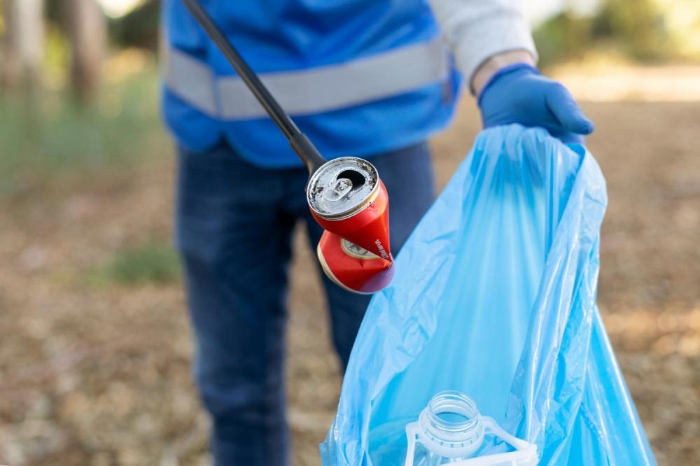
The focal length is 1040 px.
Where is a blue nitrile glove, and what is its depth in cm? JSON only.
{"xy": [533, 103], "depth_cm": 90.8}
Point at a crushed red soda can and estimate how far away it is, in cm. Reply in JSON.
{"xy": [351, 222], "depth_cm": 79.1}
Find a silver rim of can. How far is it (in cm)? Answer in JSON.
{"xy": [351, 208], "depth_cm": 78.4}
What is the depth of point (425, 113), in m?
1.078
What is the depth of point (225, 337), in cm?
116.5
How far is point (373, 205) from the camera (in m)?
0.792
